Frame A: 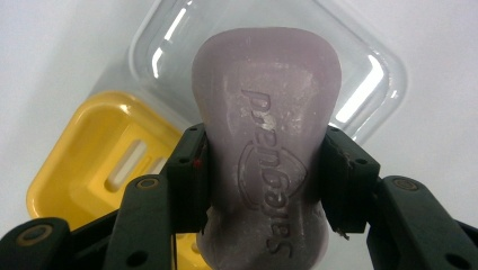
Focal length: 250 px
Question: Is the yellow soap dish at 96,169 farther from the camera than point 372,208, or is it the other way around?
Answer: the yellow soap dish at 96,169

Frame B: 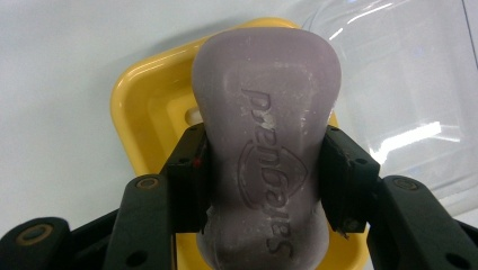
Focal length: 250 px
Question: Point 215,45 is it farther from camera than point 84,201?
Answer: no

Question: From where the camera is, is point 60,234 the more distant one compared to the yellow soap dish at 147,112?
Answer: no

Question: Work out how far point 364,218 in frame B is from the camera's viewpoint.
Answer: 7.3 cm

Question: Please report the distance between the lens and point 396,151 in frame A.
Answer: 15.2 cm

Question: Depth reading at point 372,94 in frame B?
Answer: 14.1 cm

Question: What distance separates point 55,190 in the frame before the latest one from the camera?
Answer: 14.0 cm

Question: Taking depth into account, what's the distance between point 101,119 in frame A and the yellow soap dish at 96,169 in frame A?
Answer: 4.3 cm

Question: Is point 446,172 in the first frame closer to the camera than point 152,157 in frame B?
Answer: no

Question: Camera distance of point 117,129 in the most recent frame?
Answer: 10.6 cm

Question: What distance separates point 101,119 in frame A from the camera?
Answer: 12.8 cm

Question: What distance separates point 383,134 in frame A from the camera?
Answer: 15.0 cm

